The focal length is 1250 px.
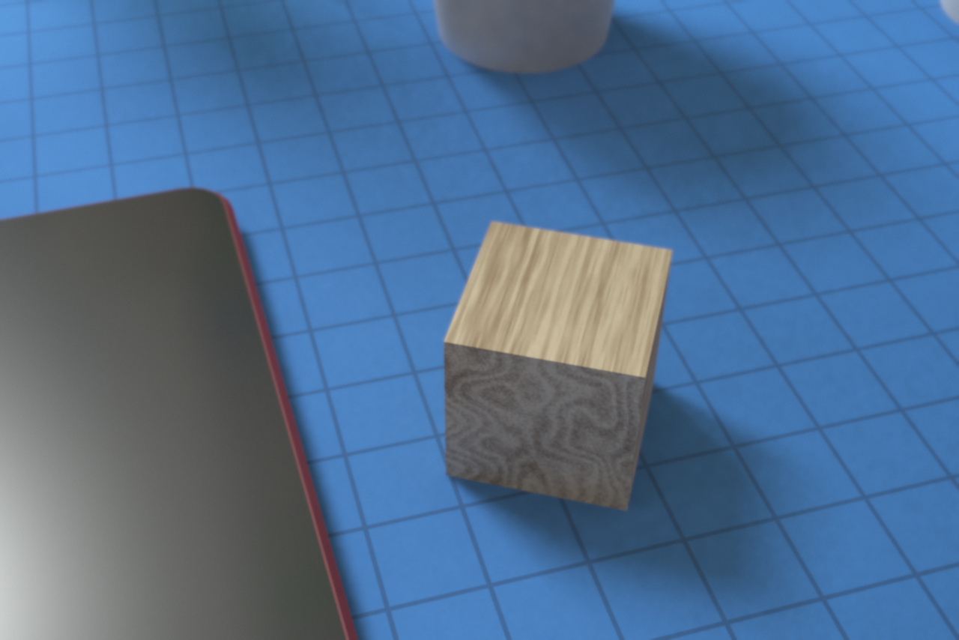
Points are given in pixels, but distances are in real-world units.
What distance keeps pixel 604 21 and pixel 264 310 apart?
0.453 ft

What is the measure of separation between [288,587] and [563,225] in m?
0.12

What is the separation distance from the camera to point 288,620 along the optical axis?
204 mm

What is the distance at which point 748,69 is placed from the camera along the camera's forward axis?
34.9cm

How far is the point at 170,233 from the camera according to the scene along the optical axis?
27.9 centimetres

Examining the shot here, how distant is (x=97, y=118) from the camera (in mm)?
328

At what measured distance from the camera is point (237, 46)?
0.36 meters

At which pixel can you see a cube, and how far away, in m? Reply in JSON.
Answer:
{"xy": [554, 363], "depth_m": 0.212}

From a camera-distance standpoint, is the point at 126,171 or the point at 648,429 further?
the point at 126,171

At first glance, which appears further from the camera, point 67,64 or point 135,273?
point 67,64

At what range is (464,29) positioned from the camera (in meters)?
0.34

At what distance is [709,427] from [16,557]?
5.15 inches

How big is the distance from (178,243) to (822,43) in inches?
7.68

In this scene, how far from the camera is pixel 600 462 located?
0.23m

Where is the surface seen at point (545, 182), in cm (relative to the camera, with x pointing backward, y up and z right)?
(-30.9, 3.4, 1.6)

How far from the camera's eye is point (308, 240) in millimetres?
291

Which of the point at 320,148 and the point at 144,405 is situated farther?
the point at 320,148

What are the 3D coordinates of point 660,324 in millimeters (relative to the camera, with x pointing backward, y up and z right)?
(-239, -1, 34)
